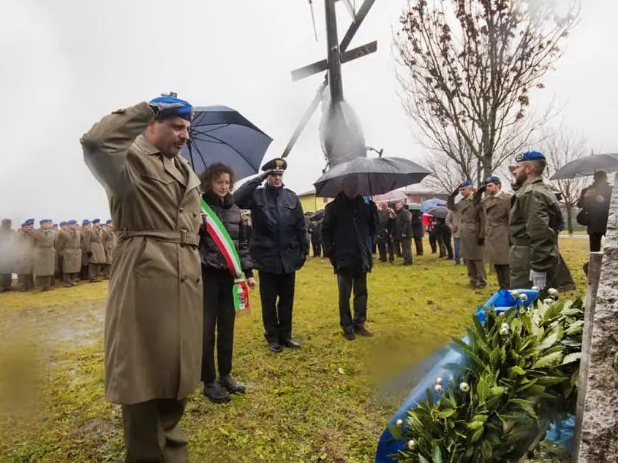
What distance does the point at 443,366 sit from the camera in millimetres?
2405

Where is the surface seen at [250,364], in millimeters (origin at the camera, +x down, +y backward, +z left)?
(1443, -4395, 637)

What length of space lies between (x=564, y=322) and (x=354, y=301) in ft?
9.91

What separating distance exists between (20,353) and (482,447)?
18.6ft

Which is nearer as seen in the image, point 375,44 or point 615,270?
point 615,270

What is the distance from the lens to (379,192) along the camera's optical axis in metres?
5.63

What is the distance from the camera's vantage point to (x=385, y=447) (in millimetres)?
2380

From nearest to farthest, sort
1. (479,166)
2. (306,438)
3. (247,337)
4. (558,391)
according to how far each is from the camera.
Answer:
(558,391) → (306,438) → (247,337) → (479,166)

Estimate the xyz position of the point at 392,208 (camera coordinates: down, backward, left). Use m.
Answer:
(-0.85, -14.88, -3.06)

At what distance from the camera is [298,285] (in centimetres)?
1008

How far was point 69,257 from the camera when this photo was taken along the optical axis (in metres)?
12.3

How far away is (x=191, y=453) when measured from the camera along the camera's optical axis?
2759mm

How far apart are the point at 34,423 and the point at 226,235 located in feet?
7.06

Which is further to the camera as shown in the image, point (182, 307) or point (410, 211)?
point (410, 211)

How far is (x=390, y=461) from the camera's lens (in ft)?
7.72

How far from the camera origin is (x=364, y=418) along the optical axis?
3190mm

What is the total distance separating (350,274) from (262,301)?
1.21 meters

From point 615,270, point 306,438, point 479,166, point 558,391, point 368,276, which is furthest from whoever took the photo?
point 479,166

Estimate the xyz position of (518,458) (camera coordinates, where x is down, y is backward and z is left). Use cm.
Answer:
(116, -207, -107)

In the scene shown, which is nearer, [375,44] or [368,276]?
[368,276]

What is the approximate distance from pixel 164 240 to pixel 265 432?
5.76 ft

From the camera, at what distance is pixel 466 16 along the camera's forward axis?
10.4 metres

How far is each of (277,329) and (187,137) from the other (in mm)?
3147
